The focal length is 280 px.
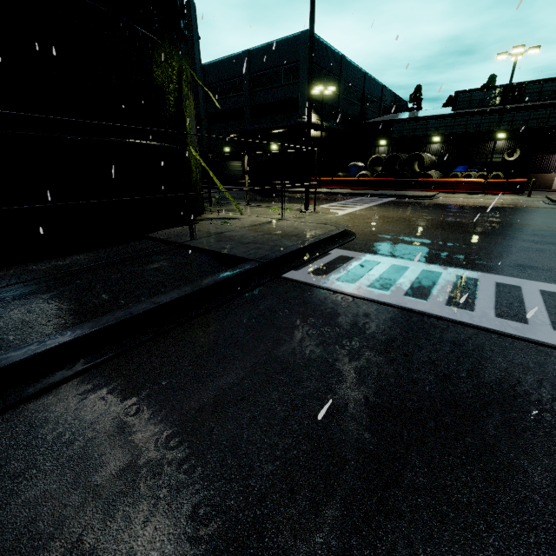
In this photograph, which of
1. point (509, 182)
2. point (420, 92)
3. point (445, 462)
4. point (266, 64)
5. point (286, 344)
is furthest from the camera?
point (420, 92)

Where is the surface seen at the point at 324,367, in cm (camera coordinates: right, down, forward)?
(56, 108, 338)

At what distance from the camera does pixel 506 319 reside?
4.43 m

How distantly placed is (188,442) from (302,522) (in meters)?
1.13

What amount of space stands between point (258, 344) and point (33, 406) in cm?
247

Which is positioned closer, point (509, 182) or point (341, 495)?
point (341, 495)

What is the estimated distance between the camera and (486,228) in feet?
36.4

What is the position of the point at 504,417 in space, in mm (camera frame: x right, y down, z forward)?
(2180, 1343, 2678)

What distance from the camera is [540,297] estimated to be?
516 centimetres

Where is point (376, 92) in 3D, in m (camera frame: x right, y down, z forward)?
(15.76, -29.65, 44.44)

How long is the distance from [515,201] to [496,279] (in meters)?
20.3

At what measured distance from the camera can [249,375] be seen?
128 inches

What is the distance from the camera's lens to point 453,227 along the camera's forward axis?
1148 cm

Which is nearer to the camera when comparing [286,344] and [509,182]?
[286,344]

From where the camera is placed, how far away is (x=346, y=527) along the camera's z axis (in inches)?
73.2

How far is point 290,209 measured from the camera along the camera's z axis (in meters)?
15.9

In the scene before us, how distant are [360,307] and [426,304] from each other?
1196mm

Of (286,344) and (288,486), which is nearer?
(288,486)

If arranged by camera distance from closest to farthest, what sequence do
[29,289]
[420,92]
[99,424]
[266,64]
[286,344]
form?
[99,424] → [286,344] → [29,289] → [266,64] → [420,92]

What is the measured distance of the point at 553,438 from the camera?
2.47 metres

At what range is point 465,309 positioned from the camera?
15.5 feet

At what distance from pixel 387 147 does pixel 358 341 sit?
3784 centimetres

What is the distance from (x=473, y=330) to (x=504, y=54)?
27037 mm
